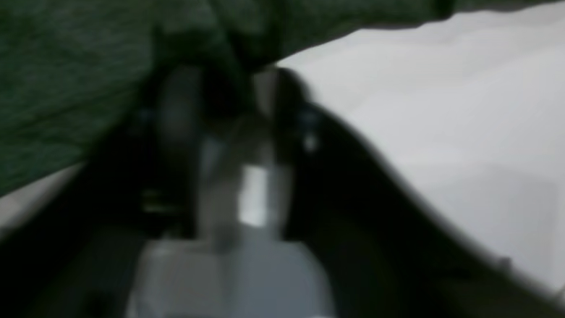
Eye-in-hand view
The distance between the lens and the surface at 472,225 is 13.7 centimeters.
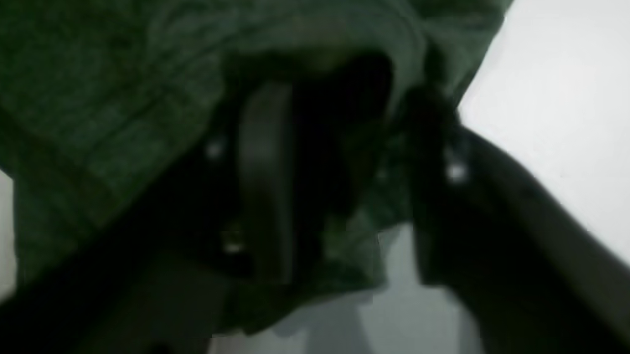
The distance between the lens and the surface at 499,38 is 12.2 centimeters.
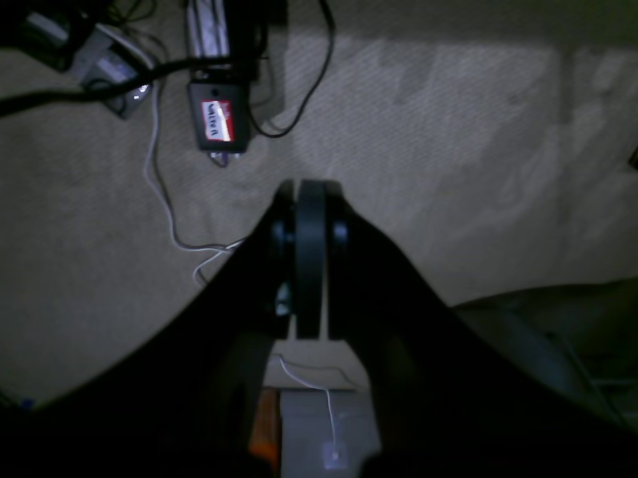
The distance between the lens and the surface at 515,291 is 114.9 centimeters.
